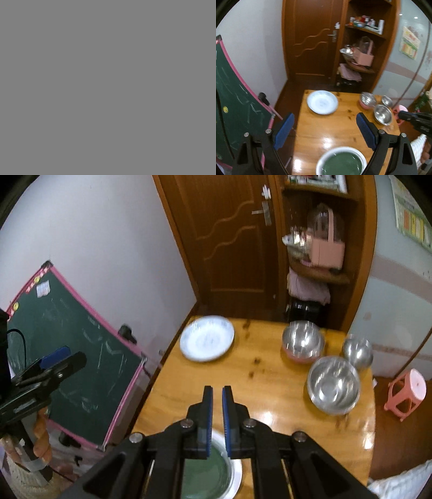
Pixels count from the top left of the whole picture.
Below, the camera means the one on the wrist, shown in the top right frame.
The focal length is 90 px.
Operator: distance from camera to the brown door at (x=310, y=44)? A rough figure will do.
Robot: 1.21 m or so.
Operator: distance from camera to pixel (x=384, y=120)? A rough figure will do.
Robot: 0.44 m or so.
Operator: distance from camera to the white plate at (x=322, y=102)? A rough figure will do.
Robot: 0.54 m or so.
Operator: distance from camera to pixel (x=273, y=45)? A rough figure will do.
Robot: 0.92 m or so.
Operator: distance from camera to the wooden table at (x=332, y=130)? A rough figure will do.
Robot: 0.41 m or so.
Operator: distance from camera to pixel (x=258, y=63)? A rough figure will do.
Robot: 0.70 m or so.
